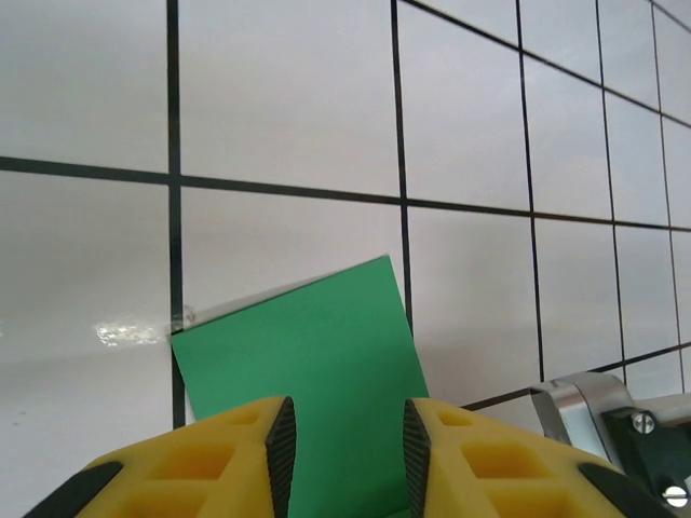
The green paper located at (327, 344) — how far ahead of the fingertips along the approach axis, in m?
about 0.067m

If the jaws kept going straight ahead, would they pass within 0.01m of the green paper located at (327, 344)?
no

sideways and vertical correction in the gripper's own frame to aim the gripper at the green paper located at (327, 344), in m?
0.008m left, 0.032m down

